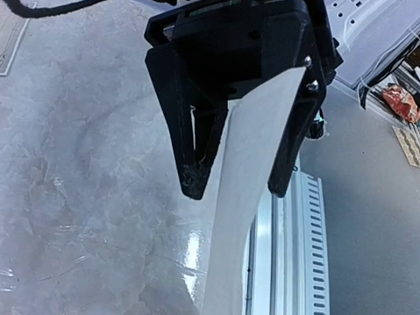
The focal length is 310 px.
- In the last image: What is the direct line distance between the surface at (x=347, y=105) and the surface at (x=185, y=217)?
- about 47 cm
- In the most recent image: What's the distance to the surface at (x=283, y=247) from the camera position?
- about 35 cm
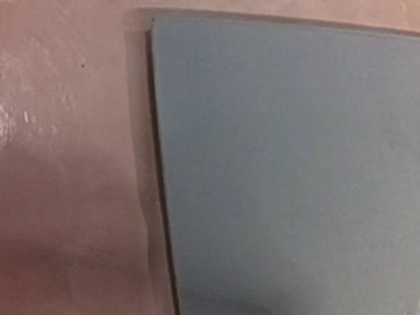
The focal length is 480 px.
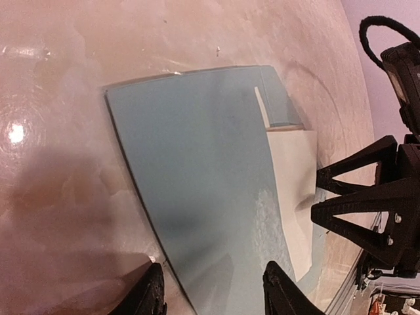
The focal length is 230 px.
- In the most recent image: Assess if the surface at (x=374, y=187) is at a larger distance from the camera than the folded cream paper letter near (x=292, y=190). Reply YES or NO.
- NO
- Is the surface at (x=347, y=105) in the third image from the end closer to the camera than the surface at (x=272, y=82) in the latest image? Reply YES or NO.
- NO
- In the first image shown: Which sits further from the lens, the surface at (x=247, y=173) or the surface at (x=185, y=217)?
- the surface at (x=185, y=217)
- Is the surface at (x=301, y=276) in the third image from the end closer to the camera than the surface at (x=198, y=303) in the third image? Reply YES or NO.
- NO
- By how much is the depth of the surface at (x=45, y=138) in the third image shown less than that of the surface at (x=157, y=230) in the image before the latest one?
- 3 cm
